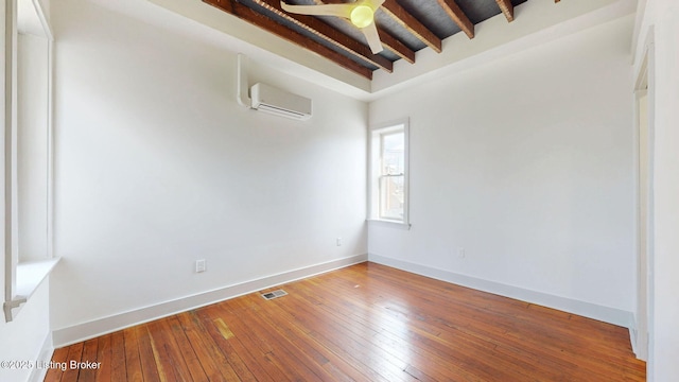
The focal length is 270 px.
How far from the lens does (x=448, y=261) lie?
3430 mm

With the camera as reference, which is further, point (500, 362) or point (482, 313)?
point (482, 313)

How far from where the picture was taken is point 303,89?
3574mm

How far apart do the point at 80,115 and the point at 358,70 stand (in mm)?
3055

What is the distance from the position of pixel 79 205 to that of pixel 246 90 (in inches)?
70.9

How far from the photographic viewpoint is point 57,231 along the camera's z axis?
6.61 ft

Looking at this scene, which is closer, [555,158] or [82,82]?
[82,82]

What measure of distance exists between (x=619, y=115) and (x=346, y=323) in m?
2.99

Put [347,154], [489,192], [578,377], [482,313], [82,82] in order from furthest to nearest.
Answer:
[347,154] > [489,192] > [482,313] > [82,82] > [578,377]

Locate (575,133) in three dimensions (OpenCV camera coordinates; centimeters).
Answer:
(223, -55, 252)

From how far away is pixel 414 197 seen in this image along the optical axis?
12.4 feet

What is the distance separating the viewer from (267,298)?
2.92m

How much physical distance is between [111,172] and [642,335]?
4.18m

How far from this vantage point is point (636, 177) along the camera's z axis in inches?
81.9

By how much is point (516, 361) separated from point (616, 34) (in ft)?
9.35

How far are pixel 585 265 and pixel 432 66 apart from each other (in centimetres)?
264

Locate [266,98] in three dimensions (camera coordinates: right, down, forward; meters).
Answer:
(-0.81, -1.03, 2.97)

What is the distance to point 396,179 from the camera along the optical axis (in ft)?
14.1

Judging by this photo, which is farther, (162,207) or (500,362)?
(162,207)

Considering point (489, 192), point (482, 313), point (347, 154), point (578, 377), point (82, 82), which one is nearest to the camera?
point (578, 377)

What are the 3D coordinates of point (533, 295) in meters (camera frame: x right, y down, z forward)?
(2.00, 1.08, 2.76)

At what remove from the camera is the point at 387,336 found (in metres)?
2.16

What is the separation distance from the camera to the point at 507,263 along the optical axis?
295 cm
